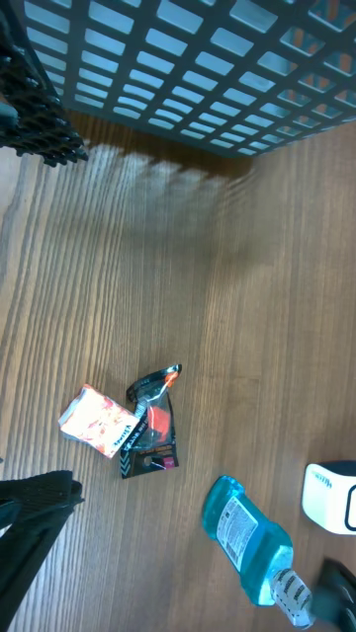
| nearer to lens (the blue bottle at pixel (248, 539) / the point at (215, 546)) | the blue bottle at pixel (248, 539) |
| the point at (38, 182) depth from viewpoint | 33.6 cm |
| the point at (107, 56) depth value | 23.1 cm |
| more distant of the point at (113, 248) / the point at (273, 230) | the point at (273, 230) |
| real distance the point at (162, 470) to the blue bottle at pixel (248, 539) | 12.6 cm |
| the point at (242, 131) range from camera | 32.3 cm |
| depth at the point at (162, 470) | 41.9 cm |
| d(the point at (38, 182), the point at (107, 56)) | 15.0 cm |
